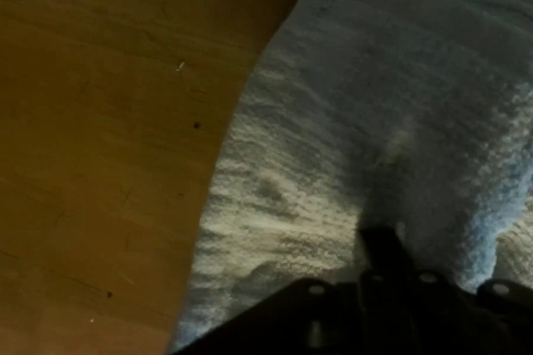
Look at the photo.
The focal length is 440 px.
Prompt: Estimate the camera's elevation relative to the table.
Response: 30.1 centimeters

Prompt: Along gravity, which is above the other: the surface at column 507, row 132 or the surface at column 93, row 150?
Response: the surface at column 507, row 132

